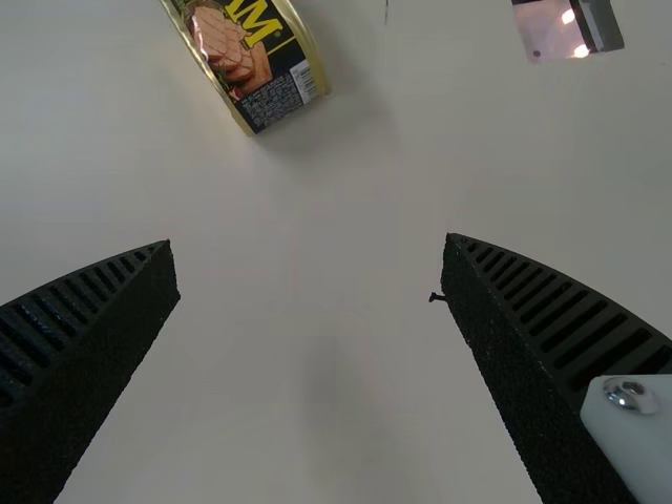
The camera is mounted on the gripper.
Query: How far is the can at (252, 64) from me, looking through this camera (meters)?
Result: around 0.185 meters
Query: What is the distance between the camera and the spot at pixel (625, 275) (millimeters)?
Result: around 198 millimeters
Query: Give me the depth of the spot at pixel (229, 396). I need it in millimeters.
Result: around 204 millimeters
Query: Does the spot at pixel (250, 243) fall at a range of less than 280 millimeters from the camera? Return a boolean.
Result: true
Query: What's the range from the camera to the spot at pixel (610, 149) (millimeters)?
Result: around 210 millimeters
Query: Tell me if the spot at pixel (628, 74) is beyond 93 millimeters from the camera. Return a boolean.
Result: true
